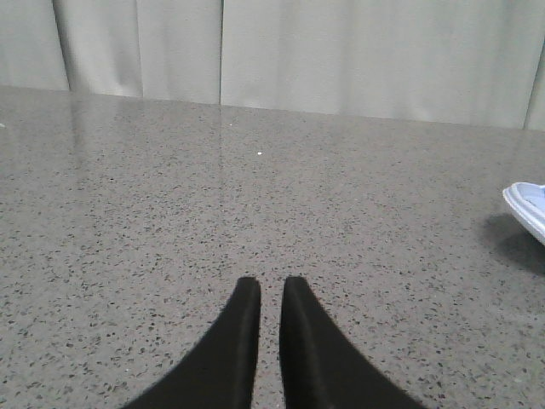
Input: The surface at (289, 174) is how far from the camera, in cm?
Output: 40.9 centimetres
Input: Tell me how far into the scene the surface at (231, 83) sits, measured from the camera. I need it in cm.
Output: 62.2 centimetres
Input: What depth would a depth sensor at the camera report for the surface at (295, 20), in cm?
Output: 57.5 centimetres
